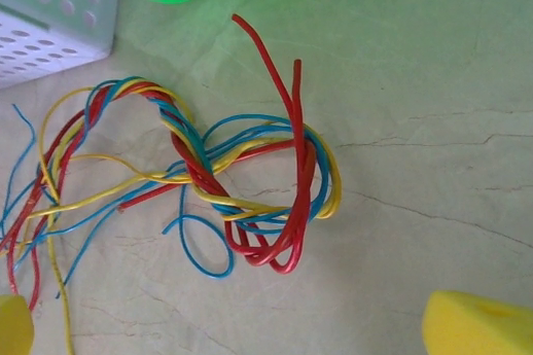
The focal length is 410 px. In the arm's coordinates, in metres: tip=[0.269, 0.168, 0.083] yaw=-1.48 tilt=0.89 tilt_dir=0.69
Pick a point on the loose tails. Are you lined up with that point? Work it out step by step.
Loose tails: at (40, 223)
Going straight down, the gripper lands at: (337, 293)
Gap right in the image ≈ -0.191 m
Gap up in the image ≈ 0.037 m
Image right, in the arm's axes = (cos(yaw), sin(yaw)) = (cos(-1.48), sin(-1.48)) = (0.091, -0.996)
Image up, in the arm's axes = (-sin(yaw), cos(yaw)) = (0.996, 0.091)
Move = gap right × image right + gap up × image up = -0.191 × (0.091, -0.996) + 0.037 × (0.996, 0.091) = (0.019, 0.194) m
New position = tip + move = (0.269, 0.168) + (0.019, 0.194) = (0.288, 0.362) m
Distance to move = √(0.019² + 0.194²) = 0.195 m
Lined up (within 0.02 m)? 0.195 ≥ 0.02, so no
